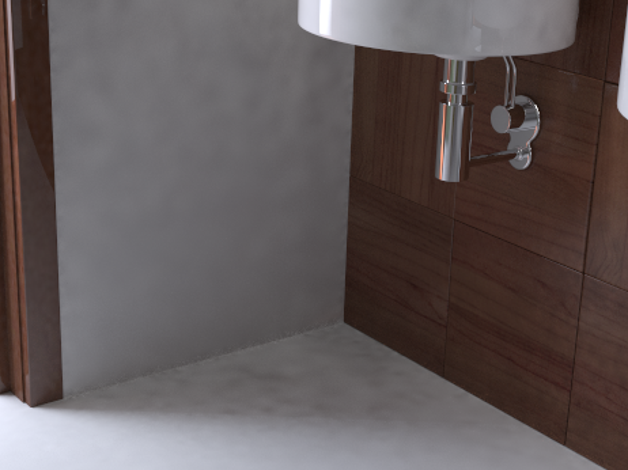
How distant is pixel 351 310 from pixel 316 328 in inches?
3.2

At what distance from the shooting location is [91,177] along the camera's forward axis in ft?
6.81

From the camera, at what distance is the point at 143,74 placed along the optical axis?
2.07 m

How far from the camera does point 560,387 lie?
201 centimetres

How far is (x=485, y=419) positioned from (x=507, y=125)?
21.3 inches

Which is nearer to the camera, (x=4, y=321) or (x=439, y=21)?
(x=439, y=21)

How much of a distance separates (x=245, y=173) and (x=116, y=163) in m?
0.26

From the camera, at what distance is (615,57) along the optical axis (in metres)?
1.79

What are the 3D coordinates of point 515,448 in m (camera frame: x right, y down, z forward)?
(0.34, 0.36, 2.02)

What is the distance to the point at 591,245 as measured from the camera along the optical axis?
1.89 metres

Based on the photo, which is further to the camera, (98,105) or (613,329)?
(98,105)

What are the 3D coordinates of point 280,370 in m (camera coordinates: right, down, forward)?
(-0.06, 0.25, 2.29)

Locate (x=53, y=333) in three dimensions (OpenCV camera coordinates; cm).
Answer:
(-44, 17, 212)

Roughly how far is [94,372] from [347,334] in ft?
1.71

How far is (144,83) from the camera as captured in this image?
81.8 inches

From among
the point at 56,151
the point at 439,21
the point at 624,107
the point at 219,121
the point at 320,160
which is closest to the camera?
the point at 624,107

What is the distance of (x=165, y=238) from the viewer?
2.19 metres

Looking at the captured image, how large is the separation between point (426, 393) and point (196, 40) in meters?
0.75

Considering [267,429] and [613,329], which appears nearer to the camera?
[613,329]

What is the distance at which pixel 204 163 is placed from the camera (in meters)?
2.19

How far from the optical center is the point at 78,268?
2110mm

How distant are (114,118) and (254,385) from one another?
54 centimetres

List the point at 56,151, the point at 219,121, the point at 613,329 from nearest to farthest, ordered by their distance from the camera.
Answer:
the point at 613,329 → the point at 56,151 → the point at 219,121
